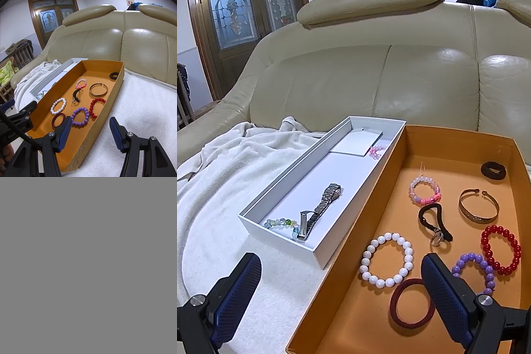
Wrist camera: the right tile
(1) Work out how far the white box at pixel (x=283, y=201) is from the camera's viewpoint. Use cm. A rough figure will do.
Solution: 34
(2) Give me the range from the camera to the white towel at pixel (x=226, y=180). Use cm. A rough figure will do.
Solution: 41
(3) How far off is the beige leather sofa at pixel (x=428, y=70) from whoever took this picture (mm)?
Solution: 455
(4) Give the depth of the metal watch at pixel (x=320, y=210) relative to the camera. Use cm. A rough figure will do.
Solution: 30
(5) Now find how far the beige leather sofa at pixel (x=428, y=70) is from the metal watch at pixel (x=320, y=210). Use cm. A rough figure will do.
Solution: 41
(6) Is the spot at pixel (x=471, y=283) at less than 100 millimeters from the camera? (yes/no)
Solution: No
